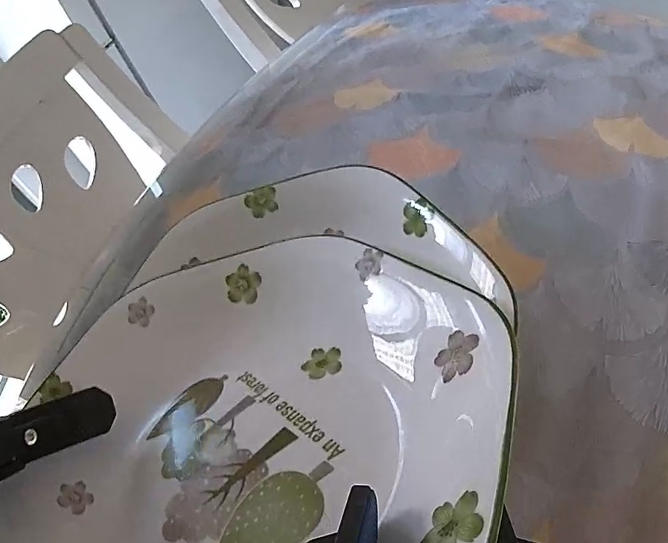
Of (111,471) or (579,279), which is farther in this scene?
(579,279)

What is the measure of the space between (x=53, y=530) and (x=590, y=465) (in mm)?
218

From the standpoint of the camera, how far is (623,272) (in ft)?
0.605

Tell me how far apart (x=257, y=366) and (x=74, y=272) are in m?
0.319

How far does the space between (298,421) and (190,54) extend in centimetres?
106.7

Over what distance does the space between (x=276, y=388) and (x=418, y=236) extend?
81mm

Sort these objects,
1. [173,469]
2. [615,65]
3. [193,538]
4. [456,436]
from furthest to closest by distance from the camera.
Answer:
[615,65] → [173,469] → [193,538] → [456,436]

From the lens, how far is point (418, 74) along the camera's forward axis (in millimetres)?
334

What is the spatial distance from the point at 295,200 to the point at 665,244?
18.3cm

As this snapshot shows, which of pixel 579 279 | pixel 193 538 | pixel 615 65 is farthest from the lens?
pixel 615 65

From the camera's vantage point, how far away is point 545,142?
0.250m

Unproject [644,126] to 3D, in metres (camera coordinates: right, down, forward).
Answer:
(0.192, -0.109, 0.242)

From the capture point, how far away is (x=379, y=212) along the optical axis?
0.198 m

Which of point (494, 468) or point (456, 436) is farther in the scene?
point (456, 436)

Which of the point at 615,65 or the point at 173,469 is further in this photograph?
the point at 615,65

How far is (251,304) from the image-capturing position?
19.9 centimetres

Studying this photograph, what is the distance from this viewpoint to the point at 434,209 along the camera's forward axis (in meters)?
0.181

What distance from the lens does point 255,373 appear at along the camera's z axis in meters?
0.179

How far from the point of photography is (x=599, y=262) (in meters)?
0.192

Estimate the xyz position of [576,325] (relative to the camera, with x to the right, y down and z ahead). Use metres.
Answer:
(0.103, 0.020, 0.177)

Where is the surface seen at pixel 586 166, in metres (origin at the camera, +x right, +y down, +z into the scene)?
(0.138, -0.068, 0.231)

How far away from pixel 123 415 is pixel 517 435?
0.164 metres

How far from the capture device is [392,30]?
16.06 inches
